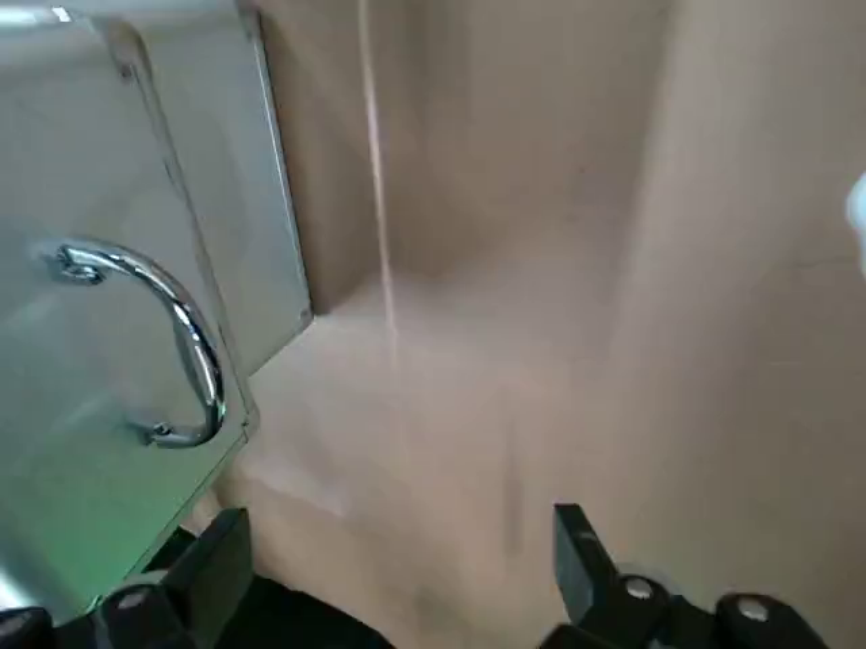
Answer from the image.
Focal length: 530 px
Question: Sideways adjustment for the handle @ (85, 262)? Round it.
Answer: 5 inches left

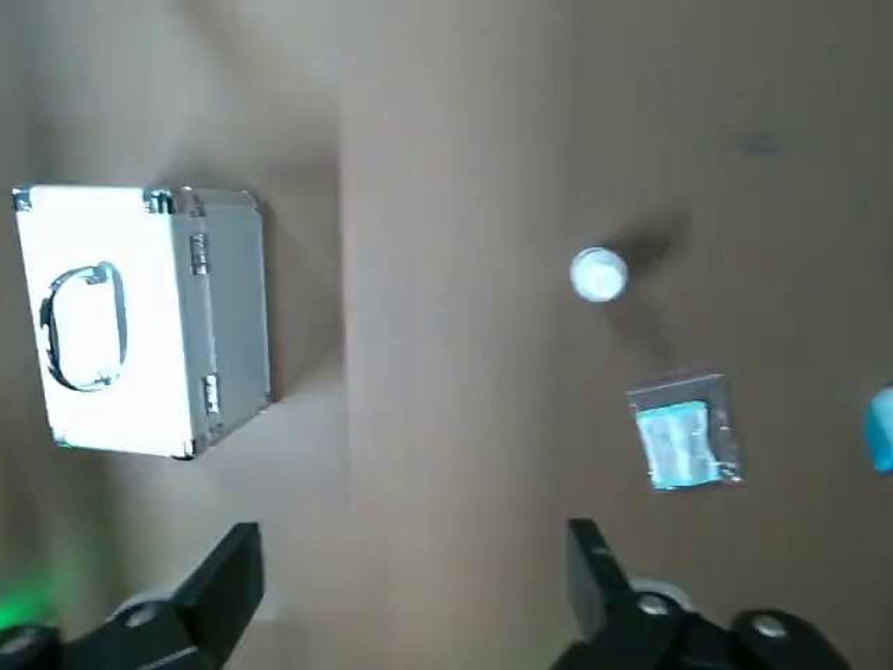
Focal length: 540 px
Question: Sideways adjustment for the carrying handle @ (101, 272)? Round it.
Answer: 12 inches left

